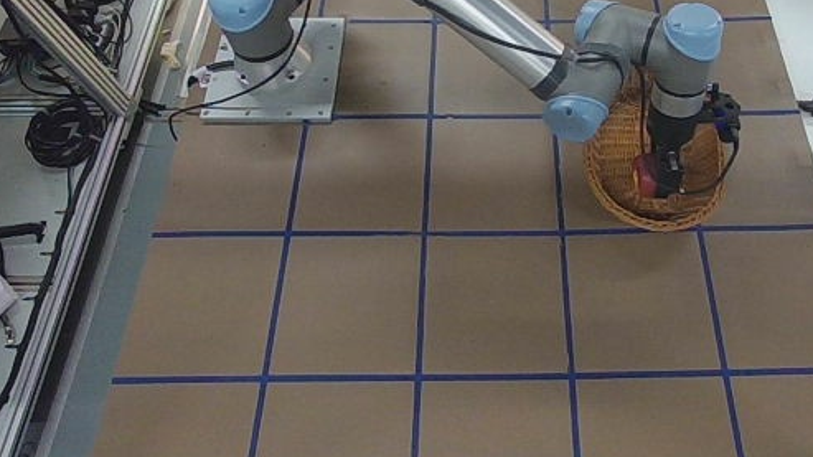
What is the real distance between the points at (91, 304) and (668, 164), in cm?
178.1
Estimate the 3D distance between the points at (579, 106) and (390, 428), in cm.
55.9
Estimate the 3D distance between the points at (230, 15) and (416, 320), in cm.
59.5
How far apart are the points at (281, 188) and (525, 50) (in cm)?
58.7
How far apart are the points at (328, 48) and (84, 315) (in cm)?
124.9
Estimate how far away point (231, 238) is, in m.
1.061
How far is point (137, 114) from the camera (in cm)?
202.6
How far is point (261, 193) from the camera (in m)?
1.103
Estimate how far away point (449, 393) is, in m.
0.934
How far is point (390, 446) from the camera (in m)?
0.900
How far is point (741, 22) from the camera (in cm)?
129.9
